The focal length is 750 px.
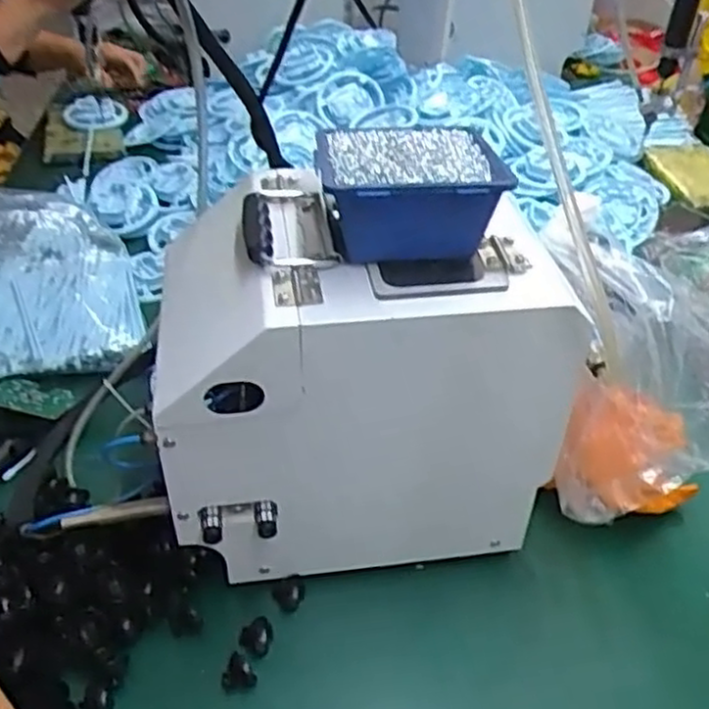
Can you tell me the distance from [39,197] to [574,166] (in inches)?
30.33

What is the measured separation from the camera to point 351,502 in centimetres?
58.9

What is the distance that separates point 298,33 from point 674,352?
1.127 metres

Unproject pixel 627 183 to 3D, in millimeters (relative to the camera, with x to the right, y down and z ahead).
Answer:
(400, -251, 1100)

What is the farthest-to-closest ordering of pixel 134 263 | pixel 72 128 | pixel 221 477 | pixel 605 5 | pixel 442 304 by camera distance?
1. pixel 605 5
2. pixel 72 128
3. pixel 134 263
4. pixel 221 477
5. pixel 442 304

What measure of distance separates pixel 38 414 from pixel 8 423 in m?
0.032

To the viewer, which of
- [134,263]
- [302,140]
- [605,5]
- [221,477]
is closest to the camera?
[221,477]

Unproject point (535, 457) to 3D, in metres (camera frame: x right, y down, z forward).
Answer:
(0.144, 0.082, 0.597)

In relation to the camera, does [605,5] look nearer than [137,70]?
No

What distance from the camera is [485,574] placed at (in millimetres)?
671

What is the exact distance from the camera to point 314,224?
1.899ft

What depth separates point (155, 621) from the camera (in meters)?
0.609

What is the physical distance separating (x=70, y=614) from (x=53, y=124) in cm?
105.0

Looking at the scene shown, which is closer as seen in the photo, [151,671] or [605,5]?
[151,671]

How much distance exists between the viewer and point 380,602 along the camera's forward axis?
65.0 cm

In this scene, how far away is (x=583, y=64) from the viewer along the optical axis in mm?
1800

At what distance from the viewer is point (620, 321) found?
56.5cm

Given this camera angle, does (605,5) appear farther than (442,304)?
Yes

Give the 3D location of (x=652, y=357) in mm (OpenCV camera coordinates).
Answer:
(227, 3, 570)

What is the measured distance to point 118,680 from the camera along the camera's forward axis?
0.572 meters

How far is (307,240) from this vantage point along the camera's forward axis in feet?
1.871

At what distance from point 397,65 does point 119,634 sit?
3.346 feet

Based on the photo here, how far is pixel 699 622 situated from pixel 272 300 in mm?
452
